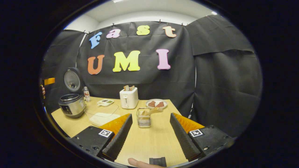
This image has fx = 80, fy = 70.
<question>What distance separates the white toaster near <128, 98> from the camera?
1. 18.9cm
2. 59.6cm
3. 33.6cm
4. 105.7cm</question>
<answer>2. 59.6cm</answer>
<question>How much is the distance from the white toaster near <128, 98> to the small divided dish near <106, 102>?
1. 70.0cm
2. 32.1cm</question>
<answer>2. 32.1cm</answer>
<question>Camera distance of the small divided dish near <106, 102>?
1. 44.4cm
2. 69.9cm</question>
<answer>2. 69.9cm</answer>
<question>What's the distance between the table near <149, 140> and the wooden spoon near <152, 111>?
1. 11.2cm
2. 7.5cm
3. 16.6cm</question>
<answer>3. 16.6cm</answer>
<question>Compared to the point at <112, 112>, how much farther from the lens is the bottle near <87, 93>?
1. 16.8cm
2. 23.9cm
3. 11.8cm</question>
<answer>3. 11.8cm</answer>
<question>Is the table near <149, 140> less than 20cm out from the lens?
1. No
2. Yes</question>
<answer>1. No</answer>
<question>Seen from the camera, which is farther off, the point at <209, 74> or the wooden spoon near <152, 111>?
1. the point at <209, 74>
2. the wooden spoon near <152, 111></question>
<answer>1. the point at <209, 74></answer>
